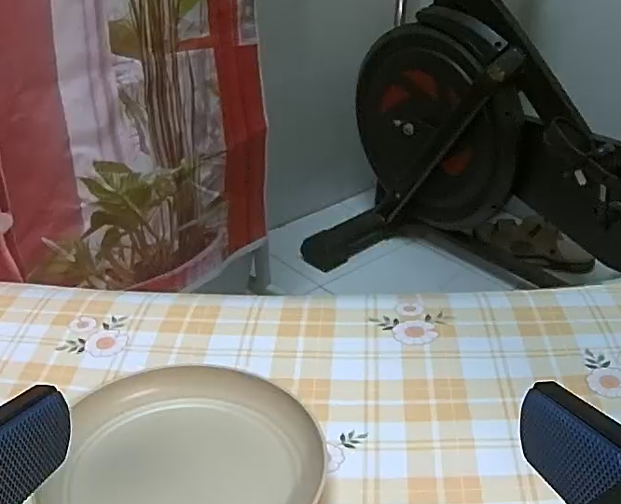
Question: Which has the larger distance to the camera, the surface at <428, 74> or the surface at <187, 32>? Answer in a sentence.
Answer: Seen from the camera, of the surface at <428, 74> and the surface at <187, 32> the further one is the surface at <428, 74>.

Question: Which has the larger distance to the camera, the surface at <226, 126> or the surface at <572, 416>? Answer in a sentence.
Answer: Seen from the camera, of the surface at <226, 126> and the surface at <572, 416> the further one is the surface at <226, 126>.

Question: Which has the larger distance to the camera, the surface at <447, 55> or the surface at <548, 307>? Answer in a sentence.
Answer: Seen from the camera, of the surface at <447, 55> and the surface at <548, 307> the further one is the surface at <447, 55>.

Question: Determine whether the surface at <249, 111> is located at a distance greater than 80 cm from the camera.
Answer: yes

